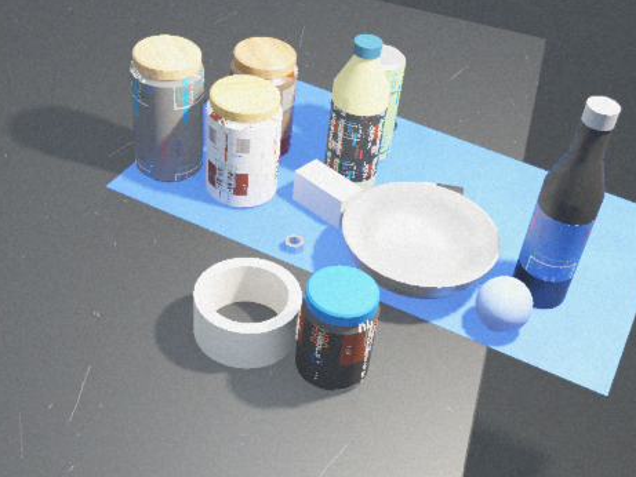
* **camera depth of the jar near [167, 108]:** 38.1 inches
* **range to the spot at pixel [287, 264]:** 37.7 inches
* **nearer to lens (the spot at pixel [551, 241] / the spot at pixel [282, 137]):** the spot at pixel [551, 241]
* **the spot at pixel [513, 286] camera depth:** 34.6 inches
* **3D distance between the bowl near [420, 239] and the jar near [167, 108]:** 11.9 inches
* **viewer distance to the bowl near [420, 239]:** 39.4 inches
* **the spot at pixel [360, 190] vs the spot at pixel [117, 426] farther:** the spot at pixel [360, 190]
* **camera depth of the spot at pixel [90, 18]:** 51.1 inches
